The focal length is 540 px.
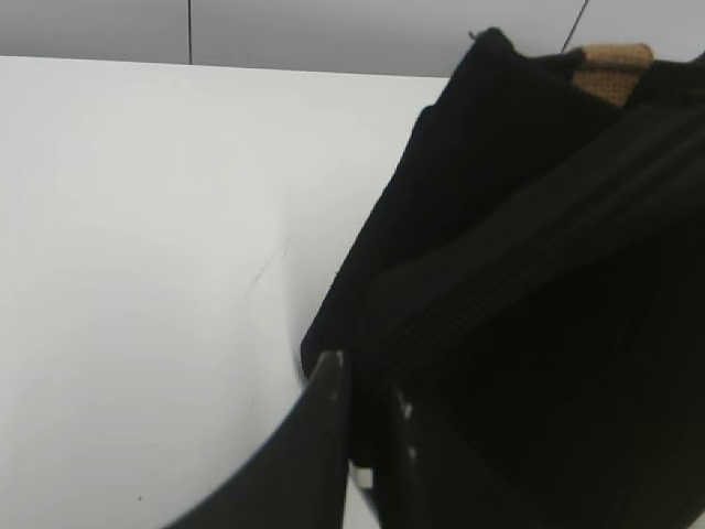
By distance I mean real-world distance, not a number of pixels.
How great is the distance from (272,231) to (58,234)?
12.4 centimetres

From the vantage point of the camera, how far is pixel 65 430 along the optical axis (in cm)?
24.4

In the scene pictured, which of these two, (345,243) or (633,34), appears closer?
(345,243)

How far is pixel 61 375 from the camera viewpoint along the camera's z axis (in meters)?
0.26

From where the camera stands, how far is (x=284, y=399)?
0.893 feet

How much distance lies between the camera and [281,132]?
42.7 cm

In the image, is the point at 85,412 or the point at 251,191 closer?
the point at 85,412

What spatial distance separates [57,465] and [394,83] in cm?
40.7

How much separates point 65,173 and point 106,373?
155 mm

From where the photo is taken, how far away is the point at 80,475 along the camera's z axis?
232 mm

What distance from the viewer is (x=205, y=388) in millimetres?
268

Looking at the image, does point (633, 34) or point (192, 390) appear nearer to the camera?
point (192, 390)

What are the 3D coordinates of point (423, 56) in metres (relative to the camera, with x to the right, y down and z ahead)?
(0.072, -0.204, 0.577)

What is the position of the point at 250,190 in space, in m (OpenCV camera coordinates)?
(-0.073, -0.041, 0.375)

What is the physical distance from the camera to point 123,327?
28.3 cm

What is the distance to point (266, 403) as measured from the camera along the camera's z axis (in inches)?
10.56

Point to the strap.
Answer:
[518,266]

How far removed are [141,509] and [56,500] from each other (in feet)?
0.11
